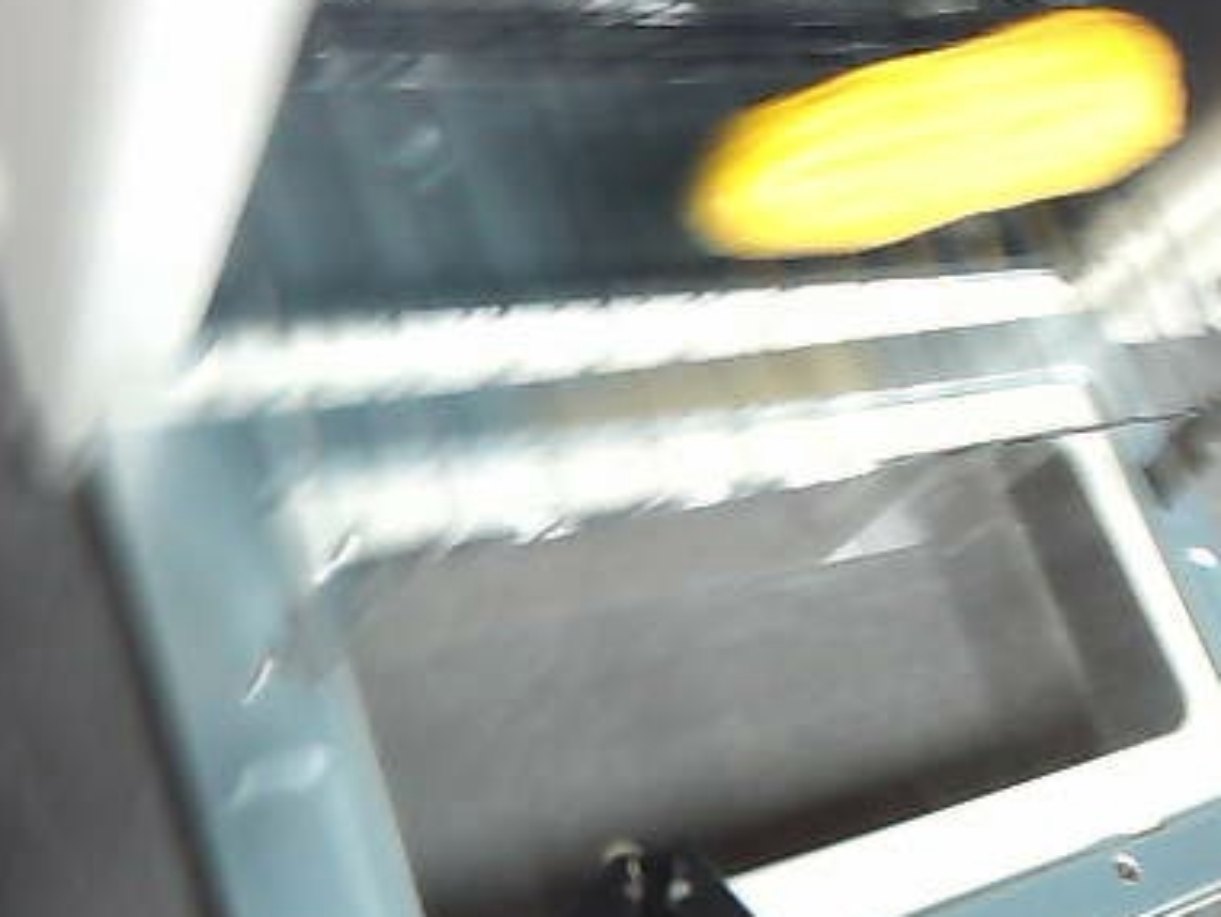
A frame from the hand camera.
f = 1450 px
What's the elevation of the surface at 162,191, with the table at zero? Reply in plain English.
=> It's 0.120 m up.
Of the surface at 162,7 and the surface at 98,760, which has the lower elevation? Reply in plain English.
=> The surface at 98,760 is lower.
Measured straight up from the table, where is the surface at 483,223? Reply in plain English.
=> It's 0.039 m up.
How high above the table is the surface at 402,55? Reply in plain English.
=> It's 0.032 m up.
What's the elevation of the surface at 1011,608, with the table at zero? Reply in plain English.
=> It's 0.000 m up.
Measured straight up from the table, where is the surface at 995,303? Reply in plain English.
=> It's 0.047 m up.
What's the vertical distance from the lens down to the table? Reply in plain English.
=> It's 0.307 m up.
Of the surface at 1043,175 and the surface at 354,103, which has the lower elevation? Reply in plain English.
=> It's the surface at 354,103.
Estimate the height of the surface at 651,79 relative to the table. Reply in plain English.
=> It's 0.033 m up.
